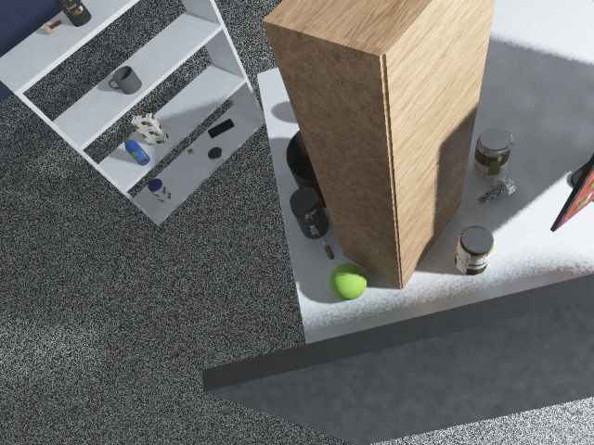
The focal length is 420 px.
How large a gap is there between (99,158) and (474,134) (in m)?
2.326

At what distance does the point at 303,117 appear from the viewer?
57.6 cm

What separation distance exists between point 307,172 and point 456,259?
0.445 metres

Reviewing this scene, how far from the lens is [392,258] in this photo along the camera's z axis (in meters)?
0.791

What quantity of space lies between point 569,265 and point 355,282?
437mm

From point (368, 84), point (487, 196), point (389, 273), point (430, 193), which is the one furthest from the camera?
point (487, 196)

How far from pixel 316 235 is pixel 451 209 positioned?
12.28 inches

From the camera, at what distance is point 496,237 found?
917mm

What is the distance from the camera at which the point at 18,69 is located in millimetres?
1512

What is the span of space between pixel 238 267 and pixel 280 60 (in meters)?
1.577

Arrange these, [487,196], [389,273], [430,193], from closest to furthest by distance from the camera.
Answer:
1. [430,193]
2. [389,273]
3. [487,196]

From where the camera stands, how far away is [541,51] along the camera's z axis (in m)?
1.143

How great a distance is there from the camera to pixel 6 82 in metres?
1.489

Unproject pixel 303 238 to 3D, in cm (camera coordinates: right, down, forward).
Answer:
(1.7, 4.0, 103.3)

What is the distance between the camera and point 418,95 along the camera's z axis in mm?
493

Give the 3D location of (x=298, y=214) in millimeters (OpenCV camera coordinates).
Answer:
(3, -18, 932)

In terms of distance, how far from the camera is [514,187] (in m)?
0.930

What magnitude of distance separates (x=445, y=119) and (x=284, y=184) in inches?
22.87

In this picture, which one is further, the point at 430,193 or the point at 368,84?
the point at 430,193

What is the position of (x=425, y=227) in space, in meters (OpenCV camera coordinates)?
(0.251, 0.010, 0.816)

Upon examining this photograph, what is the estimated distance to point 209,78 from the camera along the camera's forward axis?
87.96 inches

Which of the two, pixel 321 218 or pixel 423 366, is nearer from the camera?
pixel 423 366

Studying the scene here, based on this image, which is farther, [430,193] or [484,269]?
[484,269]
